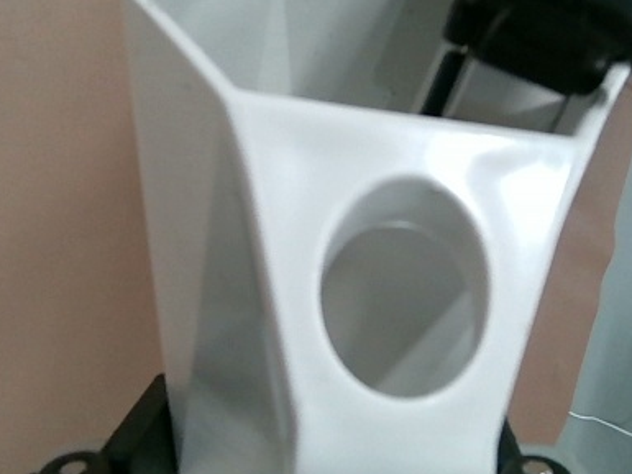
(1) What's farther from the viewpoint: the spot at <549, 446> or the spot at <245, 255>?
Solution: spot at <549, 446>
(2) The spot at <388, 430>: more than 7.1cm from the lens or not?
Solution: Yes
(3) Quick one: depth of the spot at <388, 197>, in centimeters? Just the number.
Solution: 10.0
(4) I need to know which of the spot at <314, 143> and the spot at <481, 118> is farther from the camera.
Solution: spot at <481, 118>
(5) Quick check: how far is the spot at <549, 446> from the spot at <481, 118>, in centimeters? Just the number.
Solution: 74.6
